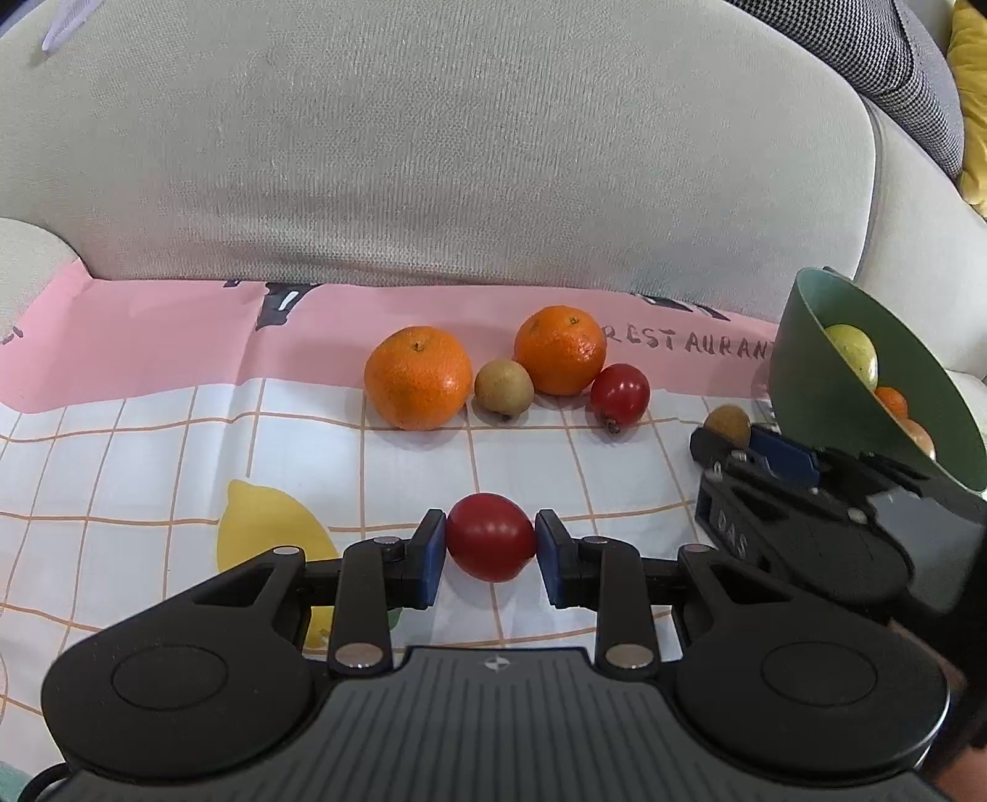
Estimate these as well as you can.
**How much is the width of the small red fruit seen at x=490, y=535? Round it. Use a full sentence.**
For the small red fruit seen at x=490, y=535, the width is 3 centimetres.

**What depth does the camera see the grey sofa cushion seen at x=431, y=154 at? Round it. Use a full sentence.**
As far as I can tell, the grey sofa cushion seen at x=431, y=154 is 26 centimetres from the camera.

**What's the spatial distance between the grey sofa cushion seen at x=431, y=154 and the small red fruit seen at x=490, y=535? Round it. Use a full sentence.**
The grey sofa cushion seen at x=431, y=154 and the small red fruit seen at x=490, y=535 are 24 centimetres apart.

